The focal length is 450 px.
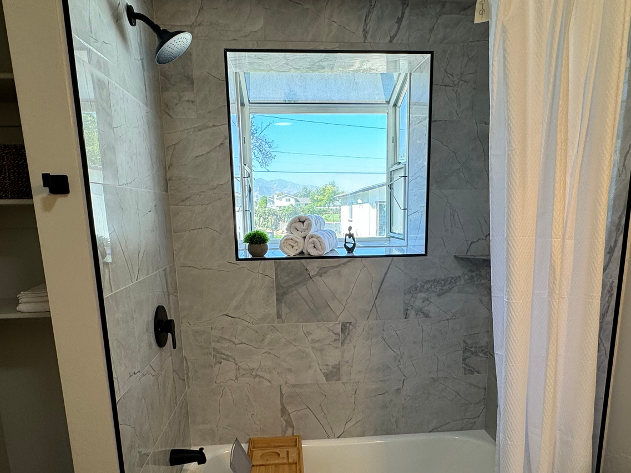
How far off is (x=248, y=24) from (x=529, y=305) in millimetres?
1636

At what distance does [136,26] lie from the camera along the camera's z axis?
1795 mm

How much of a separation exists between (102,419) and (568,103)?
152cm

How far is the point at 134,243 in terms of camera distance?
4.99ft

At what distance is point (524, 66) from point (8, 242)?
6.66ft

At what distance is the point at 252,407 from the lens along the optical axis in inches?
85.3

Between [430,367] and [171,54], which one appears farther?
[430,367]

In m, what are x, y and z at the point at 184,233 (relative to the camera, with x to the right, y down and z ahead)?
(-0.60, 0.01, 2.11)

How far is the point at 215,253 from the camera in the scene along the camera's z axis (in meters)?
2.12

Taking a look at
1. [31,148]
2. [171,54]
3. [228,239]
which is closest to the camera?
[31,148]

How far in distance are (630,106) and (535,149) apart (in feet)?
1.08

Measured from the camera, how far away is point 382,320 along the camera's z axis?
2179 millimetres

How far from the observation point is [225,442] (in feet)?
7.11

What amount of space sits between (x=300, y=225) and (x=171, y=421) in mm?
1047

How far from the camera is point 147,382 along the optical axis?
5.01ft

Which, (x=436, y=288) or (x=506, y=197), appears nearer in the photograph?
(x=506, y=197)

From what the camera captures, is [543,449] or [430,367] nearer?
[543,449]

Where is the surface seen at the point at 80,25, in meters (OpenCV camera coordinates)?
(-0.59, -0.51, 1.25)

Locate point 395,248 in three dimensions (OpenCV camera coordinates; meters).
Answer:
(0.42, 0.08, 2.36)

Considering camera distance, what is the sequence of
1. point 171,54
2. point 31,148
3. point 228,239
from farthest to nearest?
point 228,239 > point 171,54 > point 31,148

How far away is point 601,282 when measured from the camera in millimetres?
1268

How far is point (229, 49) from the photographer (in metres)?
2.11

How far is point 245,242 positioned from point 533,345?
4.54 ft
